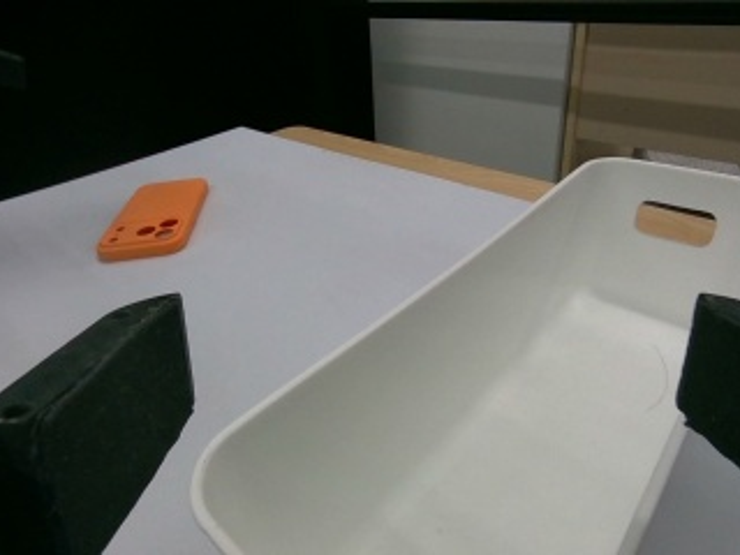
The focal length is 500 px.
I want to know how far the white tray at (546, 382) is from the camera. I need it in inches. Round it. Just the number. 10
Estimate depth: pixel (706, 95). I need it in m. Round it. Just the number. 1.20
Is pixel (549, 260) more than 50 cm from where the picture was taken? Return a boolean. False
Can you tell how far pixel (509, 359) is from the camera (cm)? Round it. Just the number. 27
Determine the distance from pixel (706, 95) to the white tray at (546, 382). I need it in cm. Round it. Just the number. 130
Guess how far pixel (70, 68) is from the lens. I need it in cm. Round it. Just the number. 104
